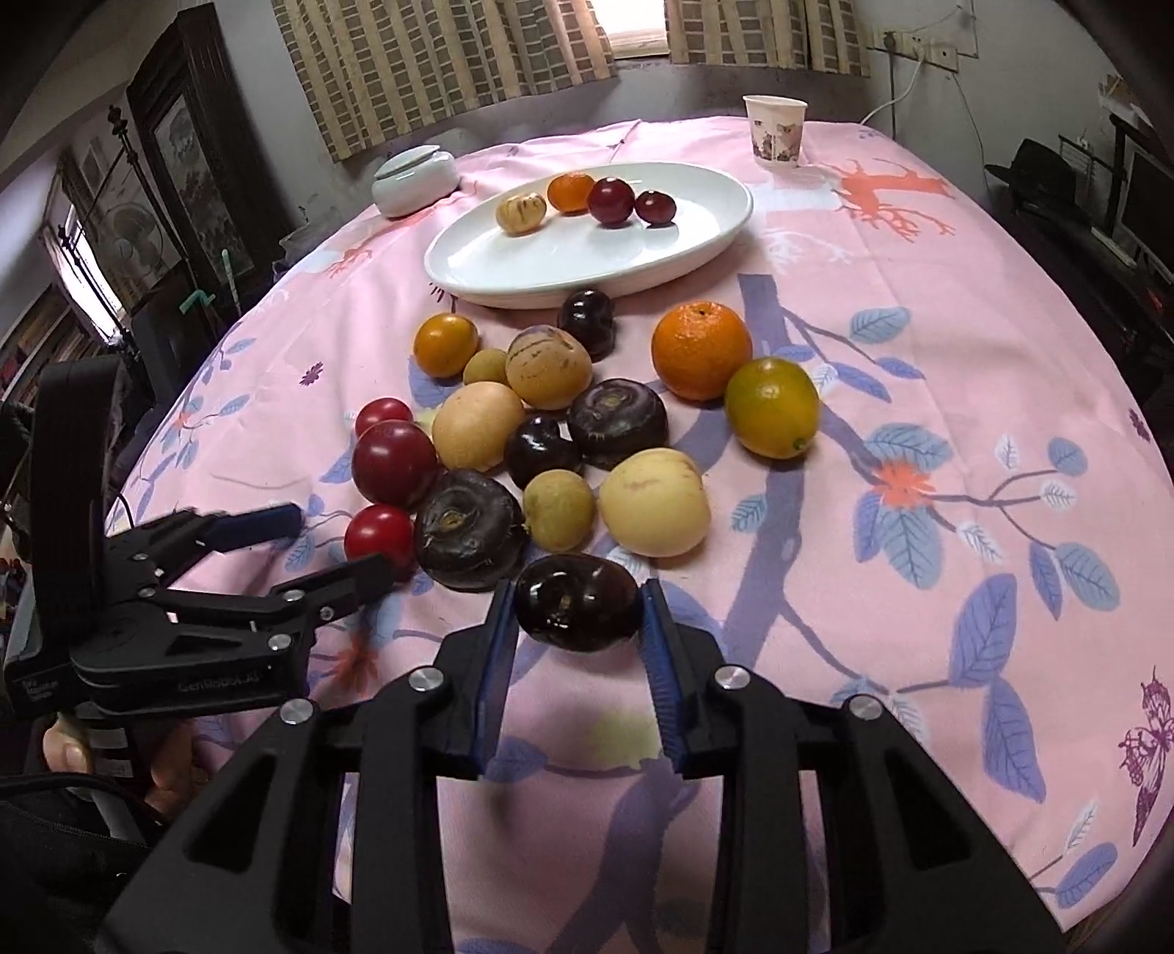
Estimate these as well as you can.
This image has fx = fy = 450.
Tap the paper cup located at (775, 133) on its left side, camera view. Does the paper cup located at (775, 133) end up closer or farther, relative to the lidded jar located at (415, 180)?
Farther
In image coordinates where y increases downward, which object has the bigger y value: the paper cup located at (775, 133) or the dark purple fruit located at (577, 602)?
The dark purple fruit
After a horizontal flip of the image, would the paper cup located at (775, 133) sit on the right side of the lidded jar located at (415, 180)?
No
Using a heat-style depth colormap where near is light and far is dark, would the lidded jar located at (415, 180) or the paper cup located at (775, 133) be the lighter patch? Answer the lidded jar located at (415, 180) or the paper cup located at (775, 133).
The paper cup
